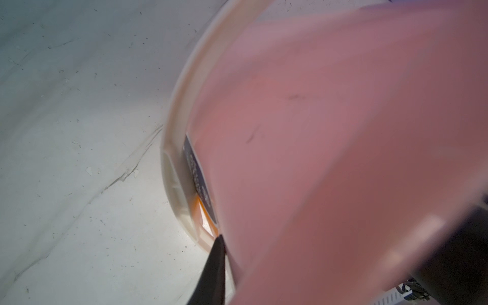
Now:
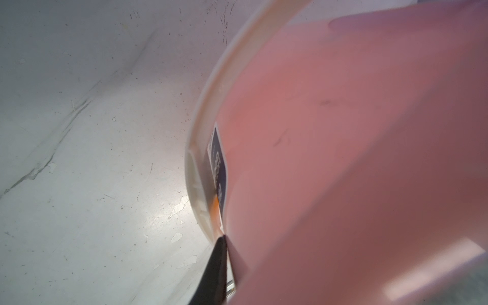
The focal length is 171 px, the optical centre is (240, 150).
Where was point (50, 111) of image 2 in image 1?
[140, 130]
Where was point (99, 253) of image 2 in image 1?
[159, 249]
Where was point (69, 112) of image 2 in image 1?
[152, 131]
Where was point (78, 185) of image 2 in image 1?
[151, 189]
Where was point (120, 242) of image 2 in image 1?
[175, 242]
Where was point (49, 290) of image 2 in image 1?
[121, 273]
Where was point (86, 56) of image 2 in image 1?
[168, 88]
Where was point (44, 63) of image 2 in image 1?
[141, 95]
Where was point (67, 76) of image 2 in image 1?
[154, 104]
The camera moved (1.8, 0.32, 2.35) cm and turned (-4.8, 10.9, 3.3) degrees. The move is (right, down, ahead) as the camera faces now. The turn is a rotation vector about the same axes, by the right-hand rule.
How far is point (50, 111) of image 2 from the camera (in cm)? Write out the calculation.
In image 1: (140, 130)
Lens distortion: small
Without the rotation = (140, 130) rotated by (4.8, -10.9, -3.3) degrees = (87, 119)
Parallax in x = 87 - 50 = 37 px
Pixels from centre = 87 - 240 = -153 px
Depth = (focal length * move right - pixels from centre * move ahead) / parallax = (171 * 1.8 - (-153) * 2.35) / 37 = (307.8 - (-359.55)) / 37 = 667.35 / 37 = 18.0 cm
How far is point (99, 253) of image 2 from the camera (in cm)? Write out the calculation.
In image 1: (159, 249)
Lens distortion: small, but non-square pixels can throw off triangulation
Depth ≈ 21.7 cm
